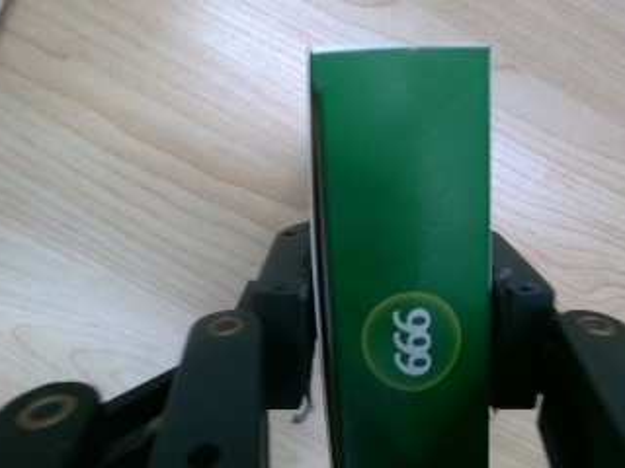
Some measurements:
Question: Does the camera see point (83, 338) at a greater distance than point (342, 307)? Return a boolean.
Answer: true

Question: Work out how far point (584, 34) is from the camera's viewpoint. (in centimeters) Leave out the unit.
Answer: 19.4

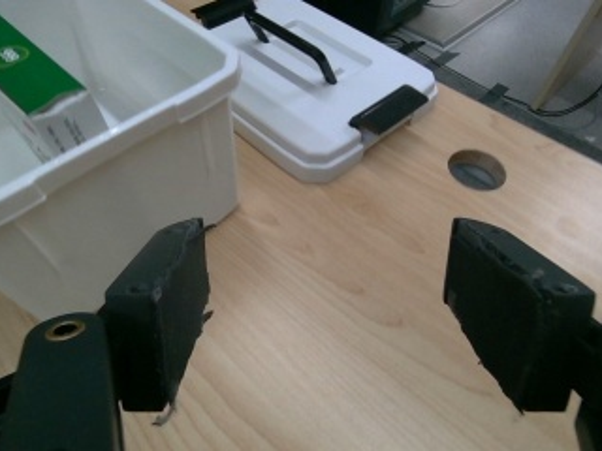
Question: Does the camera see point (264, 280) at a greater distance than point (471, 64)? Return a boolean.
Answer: false

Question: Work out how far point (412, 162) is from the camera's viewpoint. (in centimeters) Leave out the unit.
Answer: 35.5

